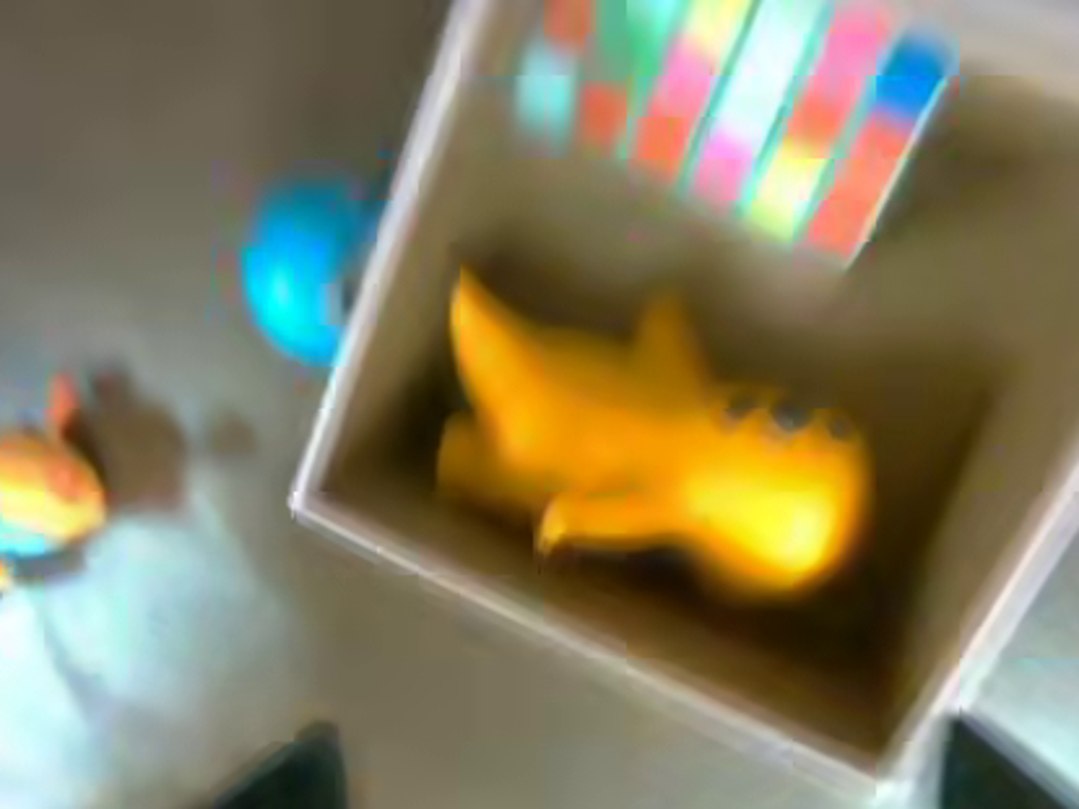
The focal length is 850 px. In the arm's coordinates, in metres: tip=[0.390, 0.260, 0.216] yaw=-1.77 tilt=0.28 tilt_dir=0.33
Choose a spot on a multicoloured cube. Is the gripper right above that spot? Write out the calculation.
Multicoloured cube: at (731, 84)
Spot straight below the gripper: (700, 478)
Gap right in the image ≈ 0.005 m
Gap up in the image ≈ 0.110 m
Image right, in the arm's axes = (cos(yaw), sin(yaw)) = (cos(-1.77), sin(-1.77)) = (-0.198, -0.980)
Image up, in the arm's axes = (-sin(yaw), cos(yaw)) = (0.980, -0.198)
Move = gap right * image right + gap up * image up = 0.005 * (-0.198, -0.980) + 0.110 * (0.980, -0.198) = (0.107, -0.027) m
Goal = tip + move = (0.390, 0.260) + (0.107, -0.027) = (0.497, 0.233) m
Distance to move = sqrt(0.107^2 + (-0.027)^2) = 0.110 m
Lined up (within 0.02 m)? 0.110 >= 0.02, so no
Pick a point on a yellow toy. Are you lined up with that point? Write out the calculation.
Yellow toy: at (653, 448)
Spot straight below the gripper: (700, 478)
Gap right in the image ≈ -0.014 m
Gap up in the image ≈ 0.008 m
Image right, in the arm's axes = (cos(yaw), sin(yaw)) = (cos(-1.77), sin(-1.77)) = (-0.198, -0.980)
Image up, in the arm's axes = (-sin(yaw), cos(yaw)) = (0.980, -0.198)
Move = gap right * image right + gap up * image up = -0.014 * (-0.198, -0.980) + 0.008 * (0.980, -0.198) = (0.011, 0.012) m
Goal = tip + move = (0.390, 0.260) + (0.011, 0.012) = (0.401, 0.272) m
Distance to move = sqrt(0.011^2 + 0.012^2) = 0.016 m
Lined up (within 0.02 m)? 0.016 < 0.02, so yes
